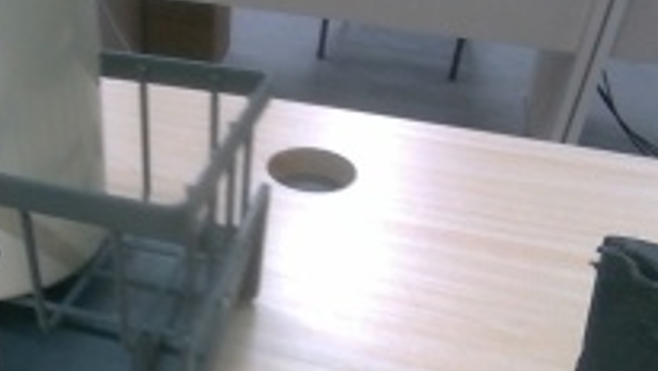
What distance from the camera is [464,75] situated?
2.280 meters

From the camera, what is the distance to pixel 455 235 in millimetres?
356

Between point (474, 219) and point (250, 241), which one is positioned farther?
point (474, 219)

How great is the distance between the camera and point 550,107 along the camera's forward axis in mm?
1733

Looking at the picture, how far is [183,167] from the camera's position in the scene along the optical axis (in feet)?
1.251

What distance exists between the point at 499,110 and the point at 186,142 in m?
1.785

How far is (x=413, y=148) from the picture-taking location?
43.2cm

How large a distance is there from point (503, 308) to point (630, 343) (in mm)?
229

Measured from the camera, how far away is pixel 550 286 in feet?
1.085

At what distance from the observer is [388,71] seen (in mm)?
2240

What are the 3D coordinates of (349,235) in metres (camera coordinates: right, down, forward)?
(0.009, 0.025, 0.345)

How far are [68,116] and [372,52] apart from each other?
222.0cm

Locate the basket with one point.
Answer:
[154, 318]

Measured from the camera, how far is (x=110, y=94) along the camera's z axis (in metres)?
0.446

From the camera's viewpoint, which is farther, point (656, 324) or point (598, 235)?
point (598, 235)

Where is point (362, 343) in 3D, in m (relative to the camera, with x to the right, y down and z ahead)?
(0.013, 0.064, 0.282)

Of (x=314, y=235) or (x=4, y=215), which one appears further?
(x=314, y=235)

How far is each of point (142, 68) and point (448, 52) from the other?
226.1 cm
